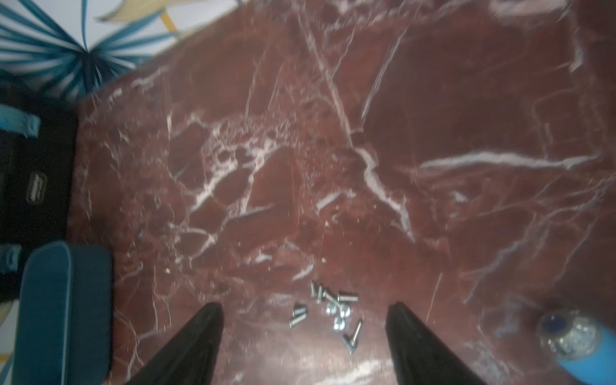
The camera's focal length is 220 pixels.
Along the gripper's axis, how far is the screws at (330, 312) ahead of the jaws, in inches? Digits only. 3.9
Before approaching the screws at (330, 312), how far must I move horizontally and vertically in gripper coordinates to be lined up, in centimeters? right by 2.9, then down by 13.7
